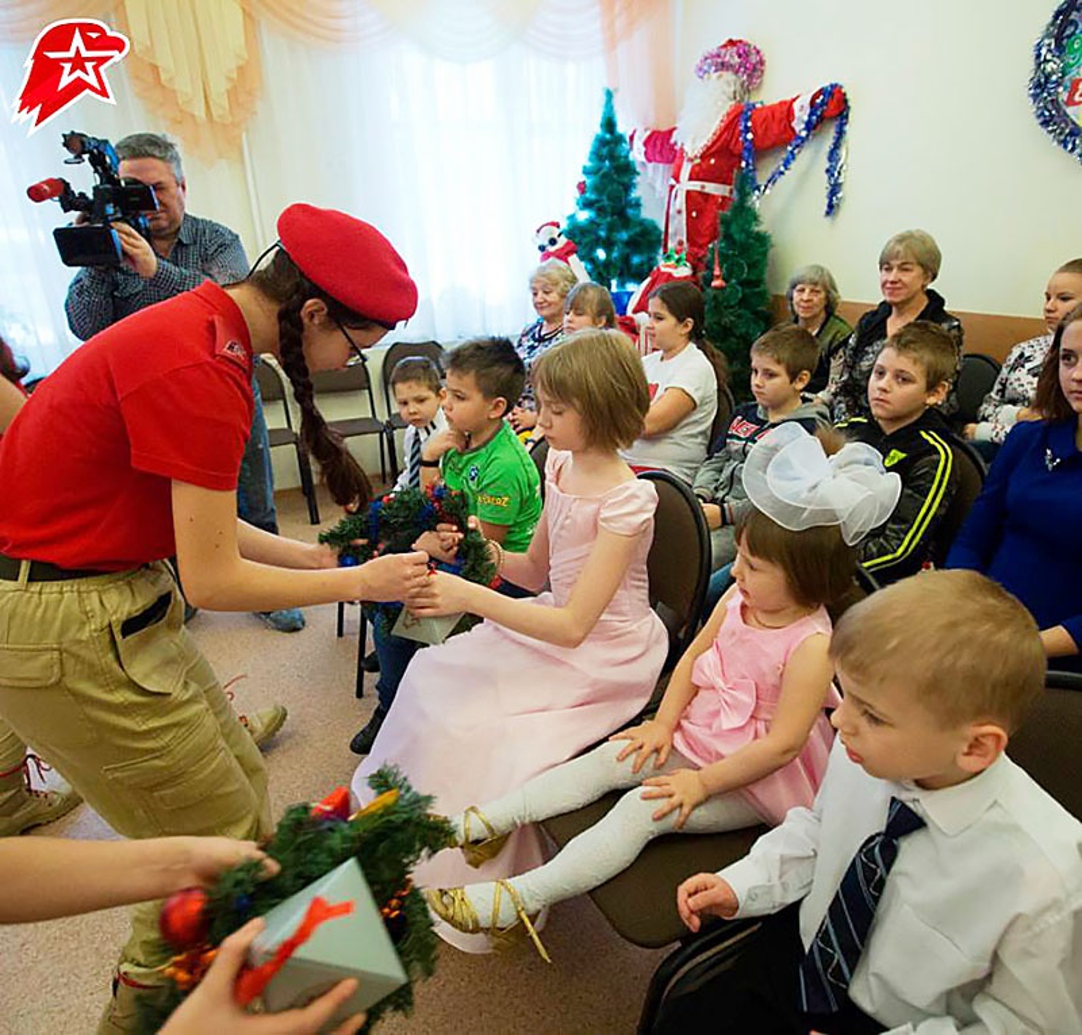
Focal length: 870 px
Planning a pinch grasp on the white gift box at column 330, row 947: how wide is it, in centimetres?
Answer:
11.8 centimetres or so.
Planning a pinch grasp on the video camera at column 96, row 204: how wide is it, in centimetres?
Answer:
26.0 centimetres or so.
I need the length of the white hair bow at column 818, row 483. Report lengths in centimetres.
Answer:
It measures roughly 21.4 centimetres.
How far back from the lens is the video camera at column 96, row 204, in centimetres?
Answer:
It's roughly 180.8 centimetres from the lens.
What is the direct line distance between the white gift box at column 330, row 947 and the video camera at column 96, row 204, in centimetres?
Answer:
approx 168.4 centimetres
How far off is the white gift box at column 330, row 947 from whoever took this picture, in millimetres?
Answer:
Maybe 667 millimetres.
